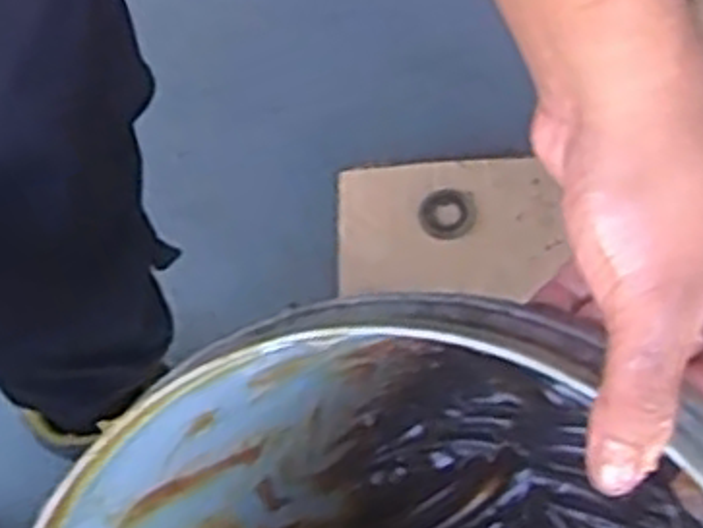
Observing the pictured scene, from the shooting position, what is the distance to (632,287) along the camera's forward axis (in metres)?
0.32

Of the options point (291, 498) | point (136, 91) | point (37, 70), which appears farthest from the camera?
point (136, 91)

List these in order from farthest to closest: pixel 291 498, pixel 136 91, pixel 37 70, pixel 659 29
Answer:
pixel 136 91, pixel 291 498, pixel 37 70, pixel 659 29

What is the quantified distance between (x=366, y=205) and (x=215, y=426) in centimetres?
68.0

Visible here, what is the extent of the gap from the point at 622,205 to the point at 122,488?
0.768 ft

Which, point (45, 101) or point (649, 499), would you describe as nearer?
point (45, 101)

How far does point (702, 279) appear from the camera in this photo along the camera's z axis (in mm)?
315

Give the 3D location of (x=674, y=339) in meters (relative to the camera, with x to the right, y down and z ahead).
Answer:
(0.095, 0.022, 0.314)

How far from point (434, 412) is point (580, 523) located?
11.5 cm

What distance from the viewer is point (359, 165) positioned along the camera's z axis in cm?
115.2

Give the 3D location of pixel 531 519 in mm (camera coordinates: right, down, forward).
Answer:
(117, 165, 702)

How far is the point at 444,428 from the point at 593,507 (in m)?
0.11

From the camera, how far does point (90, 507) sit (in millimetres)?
427

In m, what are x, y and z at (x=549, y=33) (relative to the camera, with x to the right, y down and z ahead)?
(0.059, -0.069, 0.318)

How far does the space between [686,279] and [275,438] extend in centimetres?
29.8

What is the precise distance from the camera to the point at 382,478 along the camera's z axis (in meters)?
0.72

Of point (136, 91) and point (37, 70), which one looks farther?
point (136, 91)

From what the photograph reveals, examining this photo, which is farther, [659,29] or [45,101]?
[45,101]

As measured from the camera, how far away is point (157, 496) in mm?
470

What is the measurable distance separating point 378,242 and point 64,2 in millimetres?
584

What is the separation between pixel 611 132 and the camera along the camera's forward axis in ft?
1.03

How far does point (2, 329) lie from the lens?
2.576 feet

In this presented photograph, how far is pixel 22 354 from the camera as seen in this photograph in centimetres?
81.2
